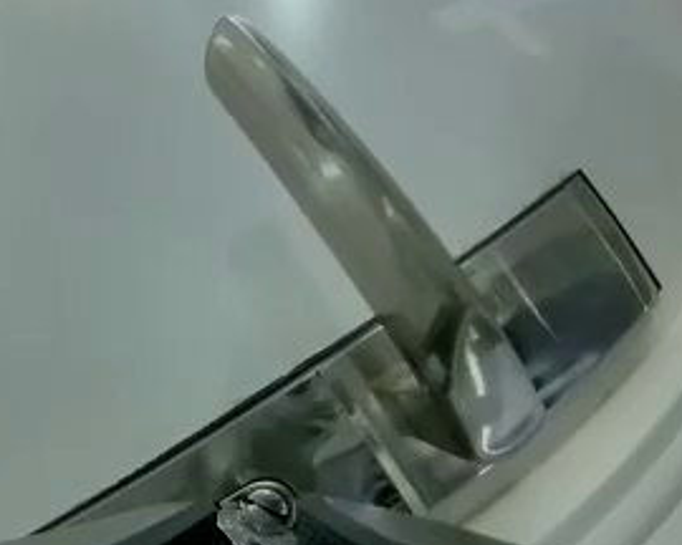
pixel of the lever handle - (329,165)
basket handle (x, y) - not in this picture
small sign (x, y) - can't see any small sign
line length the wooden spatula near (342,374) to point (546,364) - not in view
